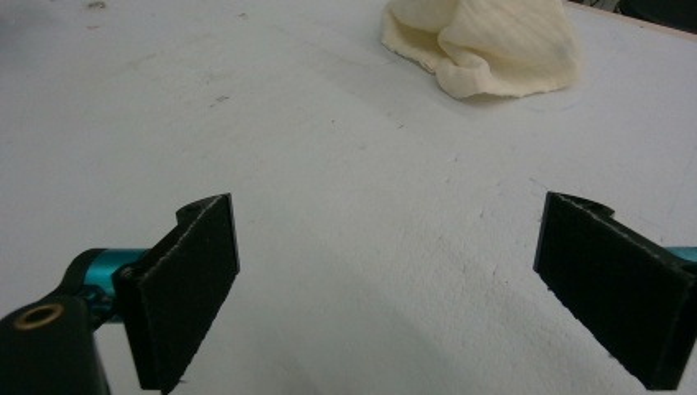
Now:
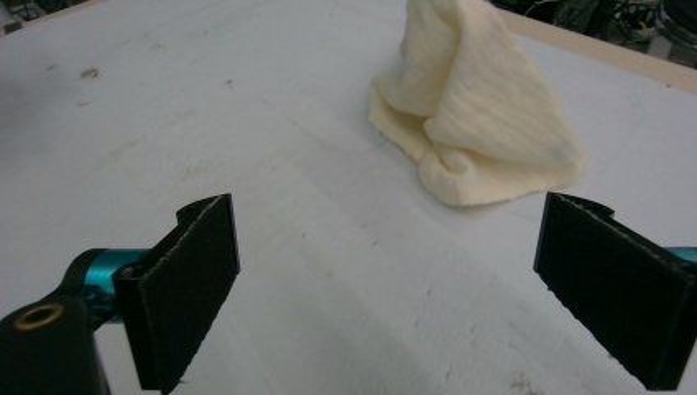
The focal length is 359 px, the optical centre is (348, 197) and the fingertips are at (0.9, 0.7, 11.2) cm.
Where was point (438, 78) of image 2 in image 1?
out of view
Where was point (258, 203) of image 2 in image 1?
[284, 99]
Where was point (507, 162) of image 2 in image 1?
[515, 66]
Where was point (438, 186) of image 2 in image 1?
[455, 81]
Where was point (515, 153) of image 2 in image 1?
[523, 51]
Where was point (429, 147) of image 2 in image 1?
[443, 57]
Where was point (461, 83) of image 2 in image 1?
out of view
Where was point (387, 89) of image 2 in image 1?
[401, 8]
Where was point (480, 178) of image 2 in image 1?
[493, 74]
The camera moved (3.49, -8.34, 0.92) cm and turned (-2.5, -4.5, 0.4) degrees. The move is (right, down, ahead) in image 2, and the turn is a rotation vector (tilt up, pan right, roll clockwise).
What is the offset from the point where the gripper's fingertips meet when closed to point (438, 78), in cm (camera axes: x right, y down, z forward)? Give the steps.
Match in image 1: out of view, so can't triangulate
Depth by eye ≈ 22.8 cm
Right of the camera = (x - centre x) · depth / focal length = (438 - 348) · 22.8 / 359 = 5.7 cm
Down from the camera = (y - centre y) · depth / focal length = (78 - 197) · 22.8 / 359 = -7.6 cm
Offset = (right, down, depth) - fingertips = (5.7, -7.6, 22.8) - (0.9, 0.7, 11.2) = (4.8, -8.3, 11.6) cm
Between the fingers? no
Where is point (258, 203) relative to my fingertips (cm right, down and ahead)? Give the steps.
Match in image 1: (284, 99)
Lens distortion: small
With the camera's turn undone = (284, 99) rotated by (2.5, 4.5, -0.4) degrees = (311, 83)
Parallax in y = 83 - 203 = -120 px
Pixels from centre = 83 - 197 = -114 px
Depth = (focal length · move down - pixels from centre · move ahead) / parallax = (359 · (-8.34) - (-114) · 0.92) / (-120) = (-2994.06 - (-104.88)) / (-120) = -2889.18 / (-120) = 24.1 cm
Right of the camera = (x - centre x) · depth / focal length = (258 - 348) · 24.1 / 359 = -6.0 cm
Down from the camera = (y - centre y) · depth / focal length = (203 - 197) · 24.1 / 359 = 0.4 cm
Offset = (right, down, depth) - fingertips = (-6.0, 0.4, 24.1) - (0.9, 0.7, 11.2) = (-6.9, -0.3, 12.9) cm
Between the fingers? no
